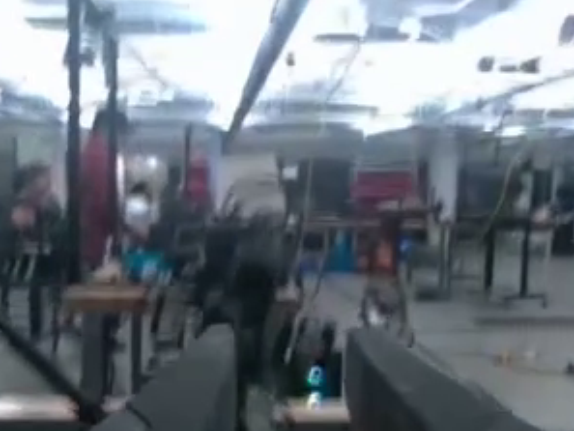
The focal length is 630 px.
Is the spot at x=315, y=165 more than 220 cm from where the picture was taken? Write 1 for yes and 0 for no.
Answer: 1
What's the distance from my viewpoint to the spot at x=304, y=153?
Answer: Its depth is about 503.3 cm.
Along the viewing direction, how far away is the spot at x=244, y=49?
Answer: About 482.1 cm from the camera.
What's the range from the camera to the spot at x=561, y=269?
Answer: Around 530.1 cm.
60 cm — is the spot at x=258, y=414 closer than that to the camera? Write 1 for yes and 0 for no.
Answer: 0
